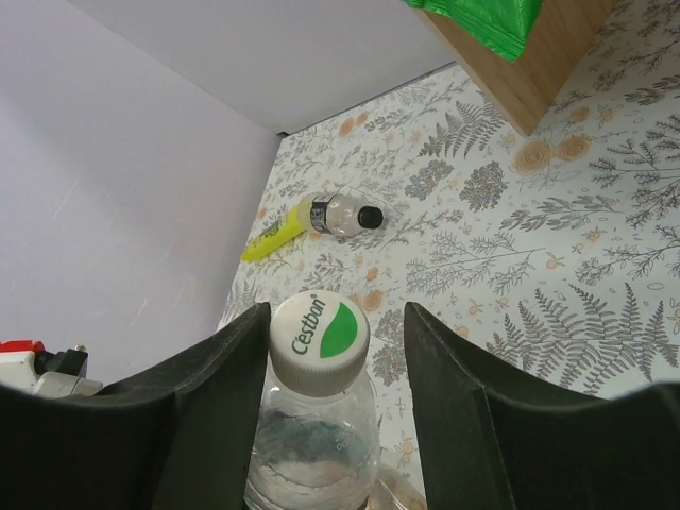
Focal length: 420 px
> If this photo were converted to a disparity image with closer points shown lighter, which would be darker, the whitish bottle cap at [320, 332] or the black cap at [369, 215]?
The black cap.
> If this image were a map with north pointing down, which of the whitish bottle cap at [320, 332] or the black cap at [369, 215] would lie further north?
The whitish bottle cap.
